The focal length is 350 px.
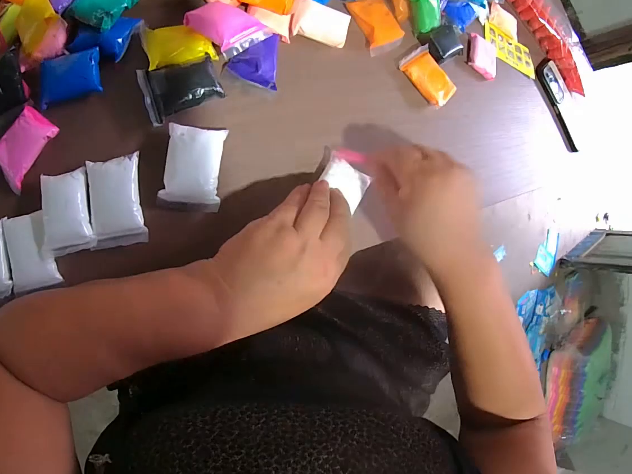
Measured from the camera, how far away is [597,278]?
1.473 m

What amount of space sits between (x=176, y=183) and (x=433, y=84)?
29.5 centimetres

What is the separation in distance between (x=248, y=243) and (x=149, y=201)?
0.352 feet

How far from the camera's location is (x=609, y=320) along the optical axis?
1.405 metres

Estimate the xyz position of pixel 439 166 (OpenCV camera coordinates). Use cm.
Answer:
(9.5, -5.5, 25.1)

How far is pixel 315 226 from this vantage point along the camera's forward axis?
0.251 meters

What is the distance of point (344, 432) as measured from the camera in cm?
21.1

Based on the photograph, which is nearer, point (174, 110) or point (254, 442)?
point (254, 442)

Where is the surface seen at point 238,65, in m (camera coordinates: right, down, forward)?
(-0.070, -0.155, 0.280)

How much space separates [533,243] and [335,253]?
4.970 ft

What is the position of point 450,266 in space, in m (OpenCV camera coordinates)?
(0.105, 0.023, 0.257)

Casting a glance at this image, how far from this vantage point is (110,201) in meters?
0.244

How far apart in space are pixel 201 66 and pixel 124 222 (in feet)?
0.483

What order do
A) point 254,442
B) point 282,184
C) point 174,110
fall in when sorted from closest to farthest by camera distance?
1. point 254,442
2. point 174,110
3. point 282,184

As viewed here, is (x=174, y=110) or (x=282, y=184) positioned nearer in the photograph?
(x=174, y=110)

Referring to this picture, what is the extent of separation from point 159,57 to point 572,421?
7.423 ft

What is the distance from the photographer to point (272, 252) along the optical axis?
0.228 metres

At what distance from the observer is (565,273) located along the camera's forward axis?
58.91 inches

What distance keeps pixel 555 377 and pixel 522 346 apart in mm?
1728

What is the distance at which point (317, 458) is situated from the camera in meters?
0.191

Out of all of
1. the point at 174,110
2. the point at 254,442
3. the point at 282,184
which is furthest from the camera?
the point at 282,184

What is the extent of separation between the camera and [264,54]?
277 mm
